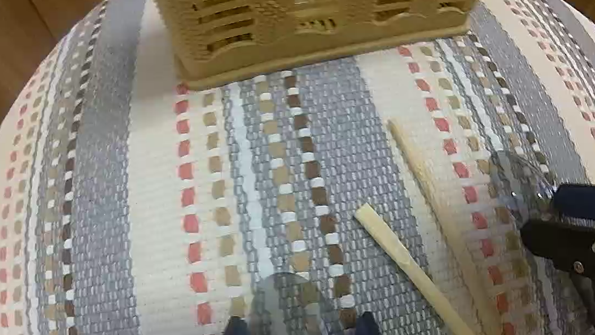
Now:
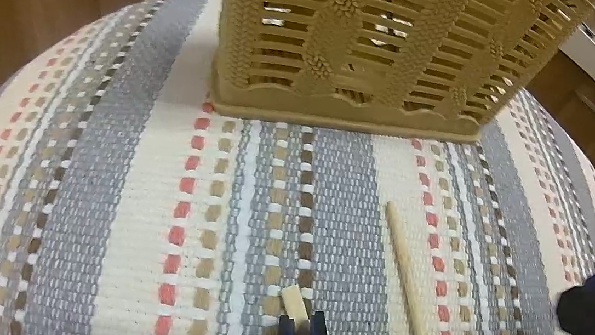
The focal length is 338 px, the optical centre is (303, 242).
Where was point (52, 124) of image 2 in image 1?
[45, 165]
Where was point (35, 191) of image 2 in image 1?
[52, 232]
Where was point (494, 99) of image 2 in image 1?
out of view
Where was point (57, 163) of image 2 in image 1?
[62, 199]
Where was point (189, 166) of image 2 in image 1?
[182, 153]
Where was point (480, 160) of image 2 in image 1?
[477, 49]
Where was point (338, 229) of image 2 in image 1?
[347, 163]
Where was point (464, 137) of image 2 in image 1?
[453, 29]
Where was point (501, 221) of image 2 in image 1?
[516, 106]
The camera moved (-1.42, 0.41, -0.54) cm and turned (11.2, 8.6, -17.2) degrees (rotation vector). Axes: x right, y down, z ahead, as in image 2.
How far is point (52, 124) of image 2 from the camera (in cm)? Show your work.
Match in image 1: (45, 165)
Lens distortion: too large to triangulate
Depth ≈ 14.3 cm
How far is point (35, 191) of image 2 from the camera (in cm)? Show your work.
Match in image 1: (52, 232)
Lens distortion: too large to triangulate
Depth ≈ 12.7 cm
